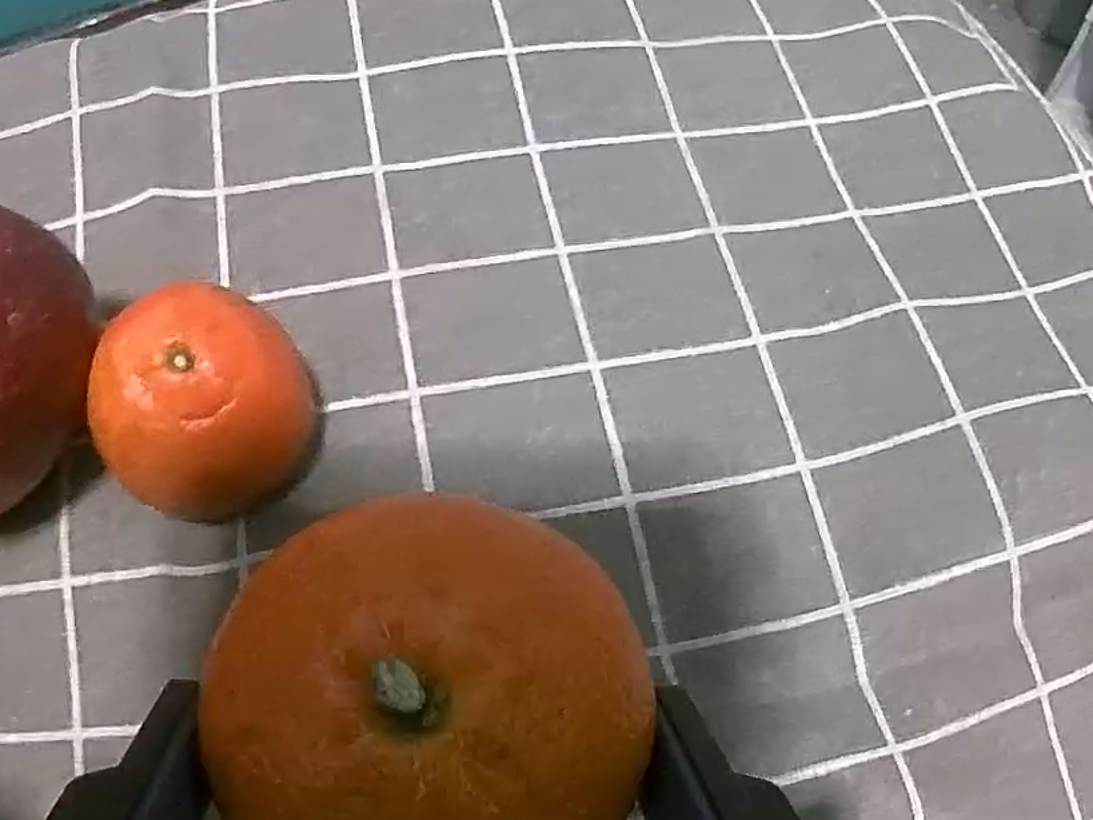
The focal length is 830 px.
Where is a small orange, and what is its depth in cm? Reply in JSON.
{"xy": [200, 399], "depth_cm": 14.0}
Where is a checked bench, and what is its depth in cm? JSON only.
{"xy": [861, 299], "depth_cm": 17.6}
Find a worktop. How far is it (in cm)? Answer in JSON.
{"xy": [794, 273], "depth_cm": 18.2}
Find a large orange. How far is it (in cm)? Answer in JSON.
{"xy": [427, 713], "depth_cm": 8.9}
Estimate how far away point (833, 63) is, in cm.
19.6
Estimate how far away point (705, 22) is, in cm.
20.4
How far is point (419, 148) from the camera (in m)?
0.200
